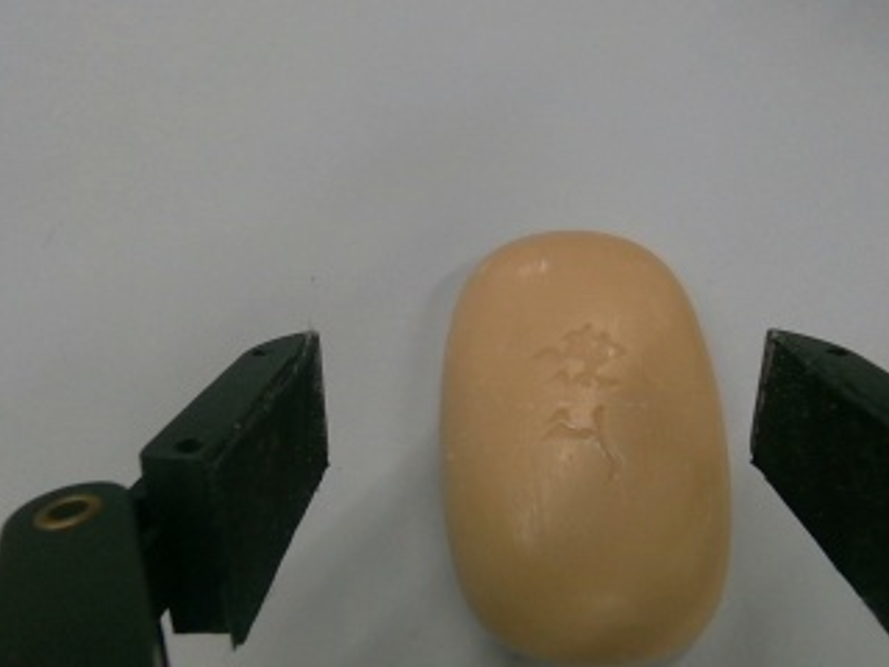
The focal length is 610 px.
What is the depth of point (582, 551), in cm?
10.9
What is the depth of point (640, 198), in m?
0.170
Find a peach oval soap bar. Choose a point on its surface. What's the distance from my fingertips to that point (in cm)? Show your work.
Where the fingertips would meet: at (529, 373), depth ≈ 11.4 cm
Peach oval soap bar: at (584, 459), depth ≈ 11.4 cm
Forward = object depth − fingertip depth = 11.4 − 11.4 = 0.0 cm
Right of the fingertips ≈ 1.1 cm
Down from the fingertips ≈ 1.6 cm
Straight-line distance = √(forward² + right² + down²) = √(0.0² + 1.1² + 1.6²) = 1.9 cm
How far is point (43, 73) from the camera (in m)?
0.204
